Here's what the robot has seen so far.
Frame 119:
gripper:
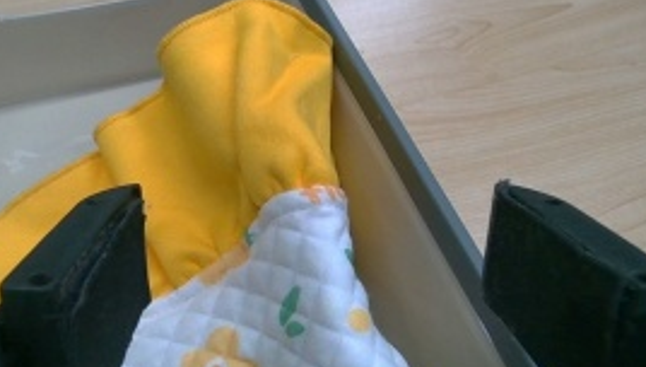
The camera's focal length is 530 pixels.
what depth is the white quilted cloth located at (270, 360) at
Estimated at 16.0 cm.
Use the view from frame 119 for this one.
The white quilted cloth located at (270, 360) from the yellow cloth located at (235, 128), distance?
Straight line: 7.5 cm.
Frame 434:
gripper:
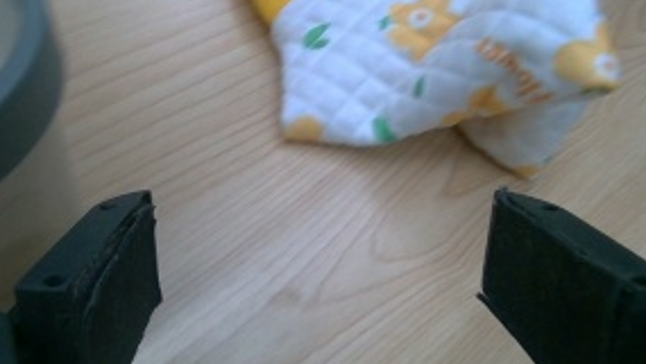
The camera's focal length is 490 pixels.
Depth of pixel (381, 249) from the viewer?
Roughly 18.1 cm from the viewpoint.
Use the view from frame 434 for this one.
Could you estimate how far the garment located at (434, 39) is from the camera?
Roughly 18.6 cm.
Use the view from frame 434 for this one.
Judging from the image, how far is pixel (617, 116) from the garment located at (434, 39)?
It comes to 11.8 cm.
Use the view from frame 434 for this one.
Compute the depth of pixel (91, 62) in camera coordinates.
The depth is 19.8 cm.
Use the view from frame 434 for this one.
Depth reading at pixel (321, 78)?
It's about 19.3 cm away.
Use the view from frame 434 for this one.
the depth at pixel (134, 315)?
Estimated at 8.5 cm.
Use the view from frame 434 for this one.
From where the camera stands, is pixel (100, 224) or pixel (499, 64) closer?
Pixel (100, 224) is nearer.
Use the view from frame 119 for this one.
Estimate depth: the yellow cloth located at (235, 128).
Looks like 17.1 cm.
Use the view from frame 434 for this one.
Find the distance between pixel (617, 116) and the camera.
Roughly 24.9 cm from the viewpoint.
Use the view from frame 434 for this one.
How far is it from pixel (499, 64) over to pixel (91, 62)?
Just about 15.7 cm.
